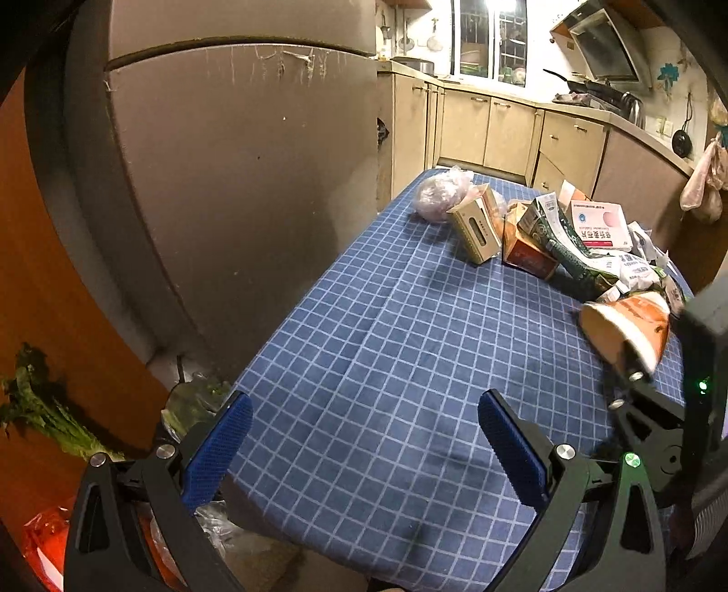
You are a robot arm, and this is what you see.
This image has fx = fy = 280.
**Less than 13cm from the camera: is that where the point at (x=213, y=187) is?**
nope

**How far is the point at (x=146, y=222) from where the picture was taken, in centimetres?**
~20.5cm

**What is the distance between the camera and the point at (x=462, y=391), in centimetres?**
~16.5cm

**Tell me which of the point at (x=487, y=479) and the point at (x=154, y=227) is more distant from the lens.**
the point at (x=154, y=227)

**How far is the point at (x=460, y=264) from where the picture was taken, in centimetres?**
~25.8cm

